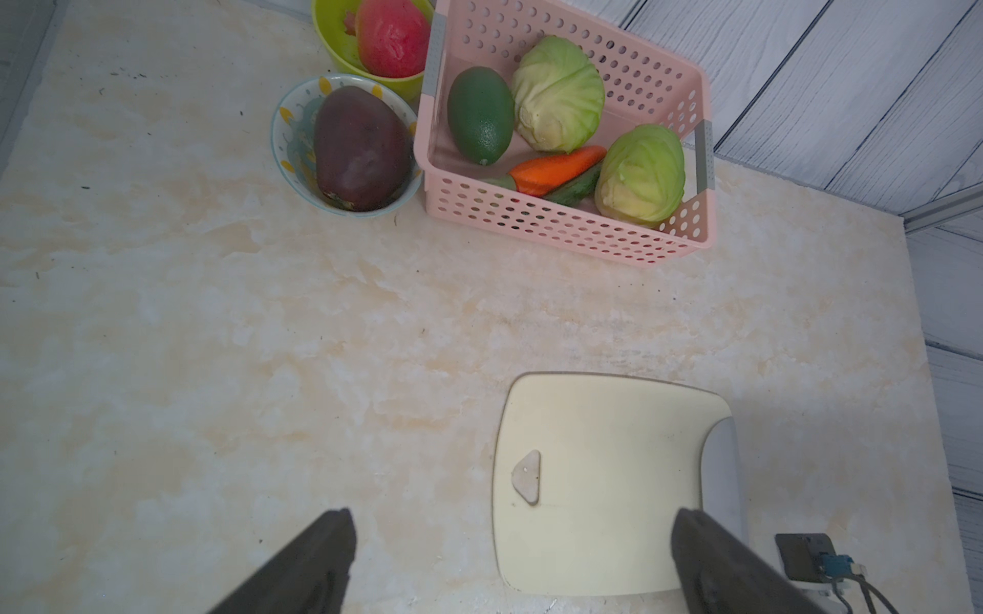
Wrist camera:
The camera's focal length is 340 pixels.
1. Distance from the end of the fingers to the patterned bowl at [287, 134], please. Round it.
31 cm
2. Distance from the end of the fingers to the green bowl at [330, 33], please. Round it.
40 cm
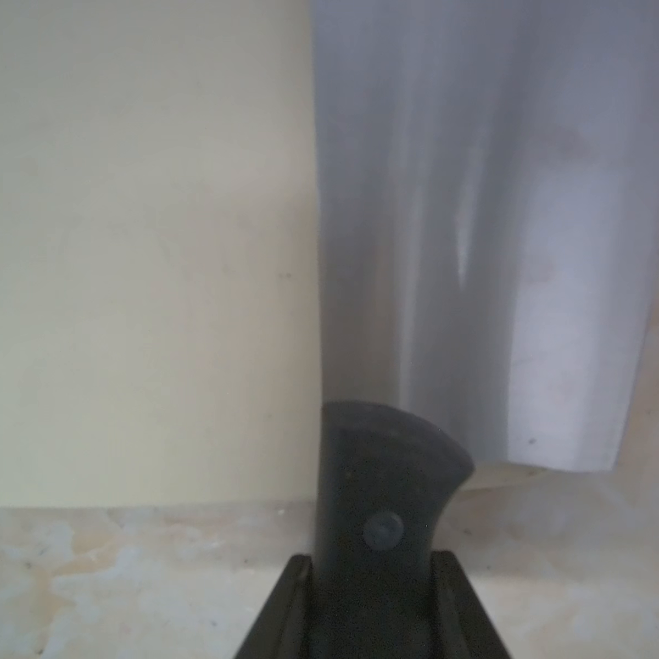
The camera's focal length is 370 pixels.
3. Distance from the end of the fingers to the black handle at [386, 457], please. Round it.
3 cm
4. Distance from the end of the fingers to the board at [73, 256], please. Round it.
9 cm
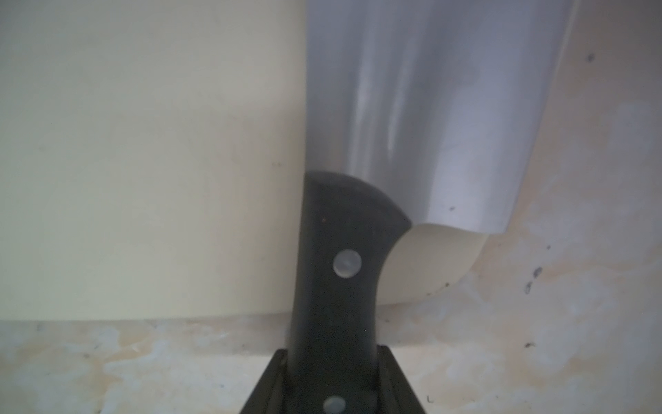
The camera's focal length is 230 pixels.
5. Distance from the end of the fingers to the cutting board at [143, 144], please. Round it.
9 cm
